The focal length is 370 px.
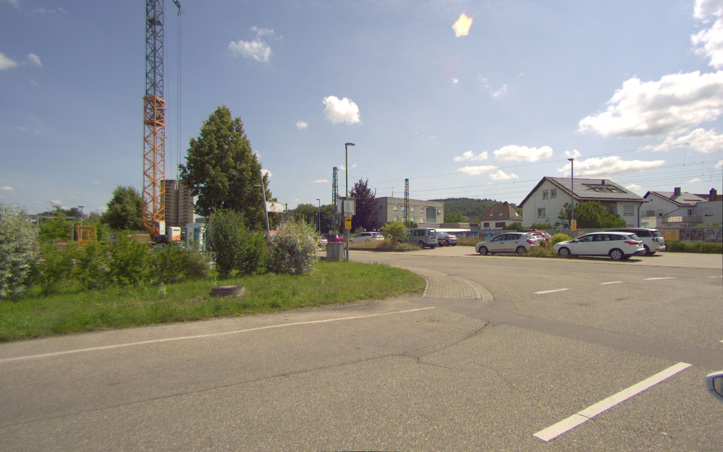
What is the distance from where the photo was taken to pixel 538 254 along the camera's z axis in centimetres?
2244

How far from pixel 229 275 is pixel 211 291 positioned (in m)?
4.34

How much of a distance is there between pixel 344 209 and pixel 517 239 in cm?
1204

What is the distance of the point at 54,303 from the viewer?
26.9ft

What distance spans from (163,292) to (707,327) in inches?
430

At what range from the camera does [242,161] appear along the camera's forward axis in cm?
2852

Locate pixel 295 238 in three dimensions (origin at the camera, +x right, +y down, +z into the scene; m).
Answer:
(-2.75, 0.37, 14.72)

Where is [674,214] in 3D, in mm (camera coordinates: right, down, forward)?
(51175, -2305, 61088)

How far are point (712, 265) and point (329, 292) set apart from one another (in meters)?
17.5

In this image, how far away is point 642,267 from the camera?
16.1 metres

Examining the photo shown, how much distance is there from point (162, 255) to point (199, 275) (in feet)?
4.26

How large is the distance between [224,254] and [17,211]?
222 inches

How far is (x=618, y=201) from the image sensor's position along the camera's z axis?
2167 inches

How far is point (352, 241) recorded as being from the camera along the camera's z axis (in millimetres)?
37344

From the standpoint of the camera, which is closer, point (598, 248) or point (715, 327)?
point (715, 327)

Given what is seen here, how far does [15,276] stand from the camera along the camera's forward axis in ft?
30.0

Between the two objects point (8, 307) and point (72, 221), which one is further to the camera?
point (72, 221)

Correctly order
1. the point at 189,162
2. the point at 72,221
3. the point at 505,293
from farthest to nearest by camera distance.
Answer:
the point at 72,221 > the point at 189,162 > the point at 505,293

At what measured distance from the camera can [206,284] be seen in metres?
10.7

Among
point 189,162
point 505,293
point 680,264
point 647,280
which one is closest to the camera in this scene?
point 505,293

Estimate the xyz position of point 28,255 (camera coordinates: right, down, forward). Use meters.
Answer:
(-8.50, 0.64, 9.38)

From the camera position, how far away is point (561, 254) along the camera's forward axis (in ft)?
71.6

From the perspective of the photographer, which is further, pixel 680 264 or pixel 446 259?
pixel 446 259
